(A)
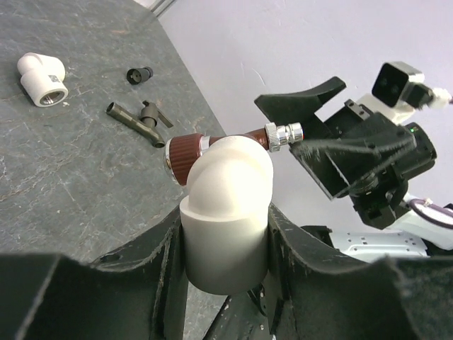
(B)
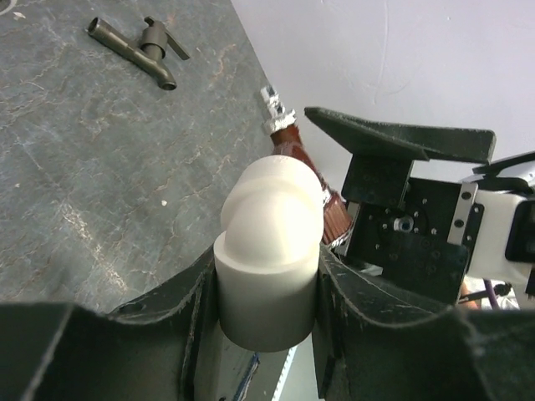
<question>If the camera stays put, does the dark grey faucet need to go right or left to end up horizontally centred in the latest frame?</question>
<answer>right</answer>
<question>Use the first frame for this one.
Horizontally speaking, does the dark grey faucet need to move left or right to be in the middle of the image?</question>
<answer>right</answer>
